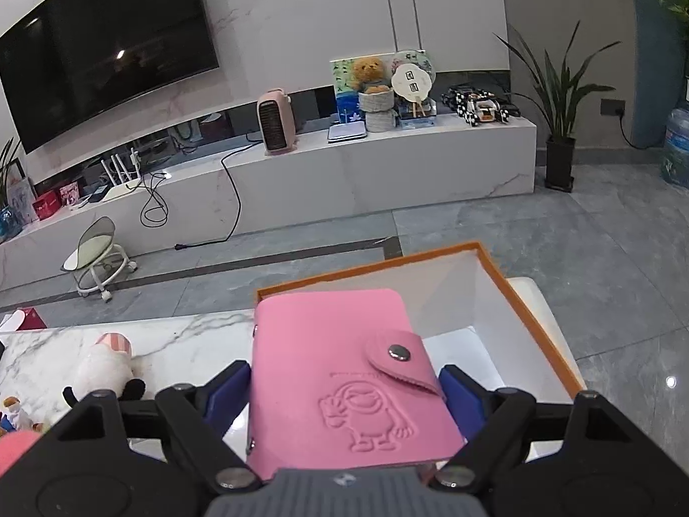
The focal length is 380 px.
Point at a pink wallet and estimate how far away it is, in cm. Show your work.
Pixel: (346, 389)
Edges: (251, 389), (432, 370)
Apparent size = √((432 - 251)² + (389 - 370)²) = 182 px
Actual size ≈ 6.6 cm
Distance from the camera = focal length × actual size / apparent size = 380 × 6.6 / 182 = 13.8 cm
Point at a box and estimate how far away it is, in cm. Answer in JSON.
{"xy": [466, 310], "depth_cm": 38.3}
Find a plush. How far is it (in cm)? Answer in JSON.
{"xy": [368, 68], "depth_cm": 127.2}
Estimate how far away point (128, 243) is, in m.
1.528
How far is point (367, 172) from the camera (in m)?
1.371
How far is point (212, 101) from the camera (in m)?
1.420
